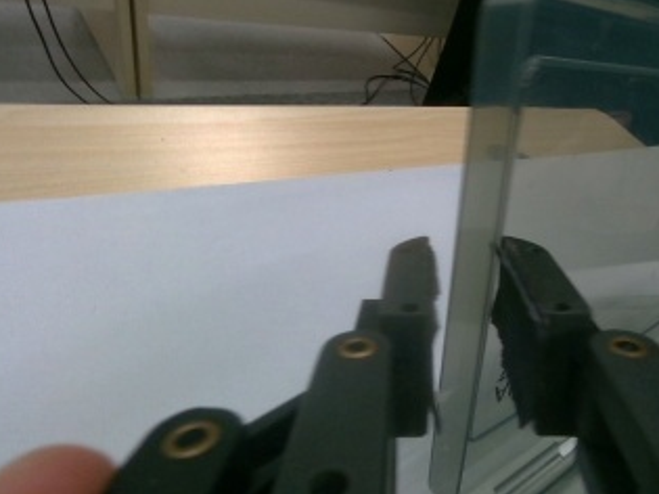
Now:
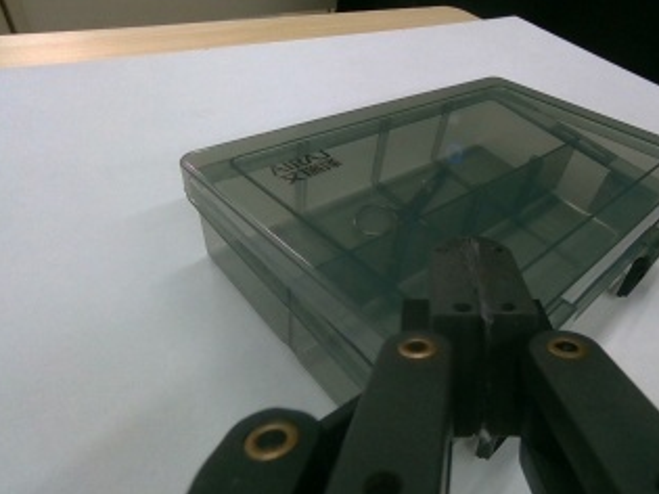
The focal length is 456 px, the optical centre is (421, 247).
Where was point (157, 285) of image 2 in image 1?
out of view
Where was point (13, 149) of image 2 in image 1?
[203, 333]
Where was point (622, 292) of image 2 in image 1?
out of view
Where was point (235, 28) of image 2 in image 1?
[398, 117]
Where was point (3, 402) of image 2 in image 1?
out of view
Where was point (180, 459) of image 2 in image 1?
out of view
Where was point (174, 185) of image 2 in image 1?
hidden
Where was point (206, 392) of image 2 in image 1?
out of view
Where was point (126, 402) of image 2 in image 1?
out of view
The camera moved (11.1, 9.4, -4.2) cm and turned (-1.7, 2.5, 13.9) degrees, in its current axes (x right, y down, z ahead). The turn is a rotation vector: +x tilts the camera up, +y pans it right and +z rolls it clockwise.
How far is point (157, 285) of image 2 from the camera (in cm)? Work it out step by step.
Same point in image 1: out of view, so can't triangulate
Depth by eye ≈ 17.7 cm
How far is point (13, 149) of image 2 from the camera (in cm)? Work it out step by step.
Same point in image 1: (203, 333)
Lens distortion: small
Without the rotation = (203, 333) rotated by (1.7, -2.5, -13.9) degrees = (206, 374)
Parallax in y = 374 − 149 = 225 px
Pixels from centre = 374 − 247 = 127 px
Depth = (focal length × move down − pixels from centre × move ahead) ÷ parallax = (456 × 9.4 − 127 × (-4.2)) ÷ 225 = (4286.4 − (-533.4)) ÷ 225 = 4819.8 ÷ 225 = 21.4 cm
